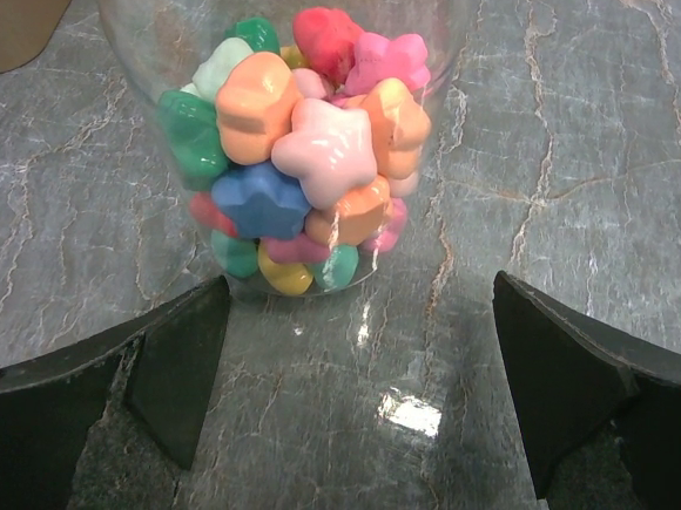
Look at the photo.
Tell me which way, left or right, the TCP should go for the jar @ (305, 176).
Left.
